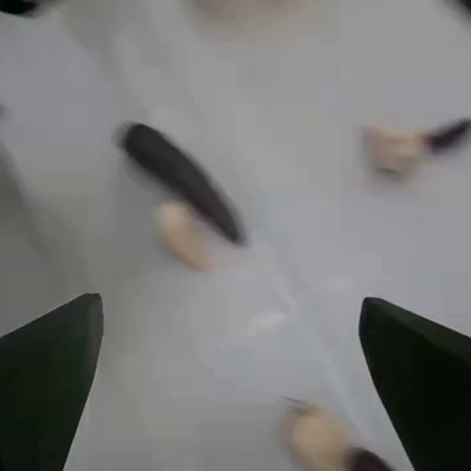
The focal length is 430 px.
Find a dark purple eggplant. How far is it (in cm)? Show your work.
Location: (172, 168)
Endpoints: (177, 192), (199, 166)
Size in pixels = sqrt((199 - 177)^2 + (192 - 166)^2) = 34 px
True size: about 3.3 cm
Depth = focal length * true size / size in pixels = 430 * 3.3 / 34 = 41.7 cm
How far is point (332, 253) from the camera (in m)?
0.386
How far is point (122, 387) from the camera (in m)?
0.362
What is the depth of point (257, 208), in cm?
41.4
